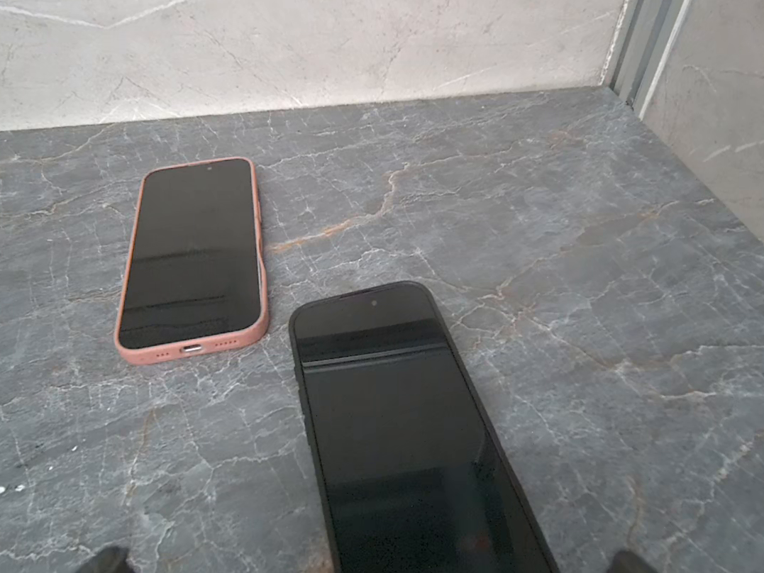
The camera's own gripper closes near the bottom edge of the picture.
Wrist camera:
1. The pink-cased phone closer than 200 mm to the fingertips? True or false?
True.
